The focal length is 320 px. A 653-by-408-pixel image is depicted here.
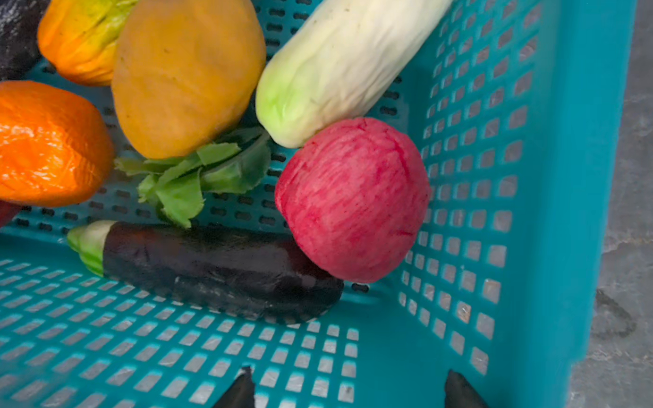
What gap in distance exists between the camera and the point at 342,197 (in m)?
0.125

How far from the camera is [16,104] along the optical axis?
0.511 feet

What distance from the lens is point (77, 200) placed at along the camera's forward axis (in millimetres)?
165

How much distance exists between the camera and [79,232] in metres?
0.175

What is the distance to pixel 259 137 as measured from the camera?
16.6 centimetres

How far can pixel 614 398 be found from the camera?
167 mm

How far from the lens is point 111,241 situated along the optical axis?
0.538ft

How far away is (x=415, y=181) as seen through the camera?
12.8cm

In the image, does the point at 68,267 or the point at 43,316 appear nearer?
the point at 43,316

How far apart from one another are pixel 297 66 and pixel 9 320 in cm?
15.1

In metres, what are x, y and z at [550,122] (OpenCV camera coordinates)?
(0.061, -0.021, 0.083)

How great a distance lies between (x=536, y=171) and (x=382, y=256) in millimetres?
65

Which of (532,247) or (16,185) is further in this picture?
(16,185)

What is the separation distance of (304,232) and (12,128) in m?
0.138

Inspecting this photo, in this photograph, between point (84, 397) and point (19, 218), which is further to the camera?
point (19, 218)

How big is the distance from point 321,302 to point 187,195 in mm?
80

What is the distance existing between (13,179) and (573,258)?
0.722 ft

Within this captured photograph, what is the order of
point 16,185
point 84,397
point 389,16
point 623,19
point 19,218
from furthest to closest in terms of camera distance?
point 19,218
point 16,185
point 389,16
point 84,397
point 623,19

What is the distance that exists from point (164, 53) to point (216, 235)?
8.0 cm

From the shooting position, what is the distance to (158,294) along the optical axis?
16.2 centimetres

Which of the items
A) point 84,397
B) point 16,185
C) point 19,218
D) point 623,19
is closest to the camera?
point 623,19

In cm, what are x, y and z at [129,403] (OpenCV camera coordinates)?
(-6.4, 6.2, 10.8)

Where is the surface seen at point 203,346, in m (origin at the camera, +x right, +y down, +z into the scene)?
(-0.051, 0.056, 0.137)
